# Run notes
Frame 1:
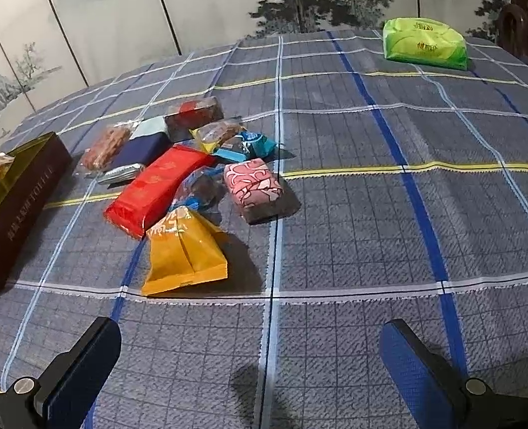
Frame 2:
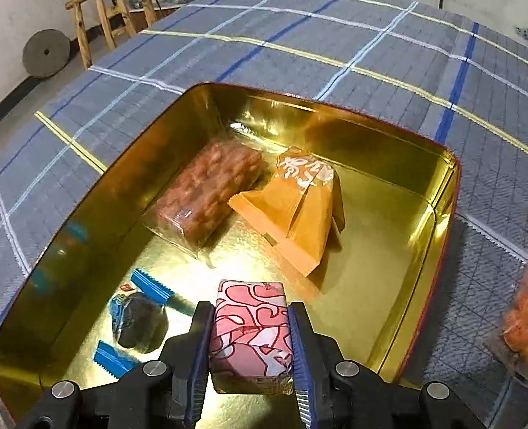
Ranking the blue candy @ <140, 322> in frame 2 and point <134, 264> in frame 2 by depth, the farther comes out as point <134, 264> in frame 2.
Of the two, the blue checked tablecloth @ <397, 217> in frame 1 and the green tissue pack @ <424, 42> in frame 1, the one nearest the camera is the blue checked tablecloth.
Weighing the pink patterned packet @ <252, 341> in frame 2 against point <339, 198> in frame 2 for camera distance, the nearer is the pink patterned packet @ <252, 341> in frame 2.
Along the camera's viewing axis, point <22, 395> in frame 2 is 11.5cm out.
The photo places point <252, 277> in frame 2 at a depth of 16.8cm.
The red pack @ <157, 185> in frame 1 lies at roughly 25.4cm from the camera.
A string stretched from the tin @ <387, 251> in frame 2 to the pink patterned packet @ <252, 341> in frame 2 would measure 10.0cm.
